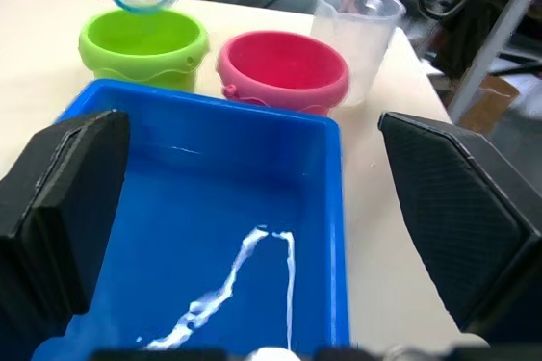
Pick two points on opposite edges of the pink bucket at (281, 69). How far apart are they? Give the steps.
Actual size: about 11.2 cm
Edge pixels: (219, 59), (348, 80)
Size in pixels = sqrt((348 - 219)^2 + (80 - 59)^2) = 131 px
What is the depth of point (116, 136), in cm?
8.6
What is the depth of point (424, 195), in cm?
8.0
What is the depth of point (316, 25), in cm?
41.4
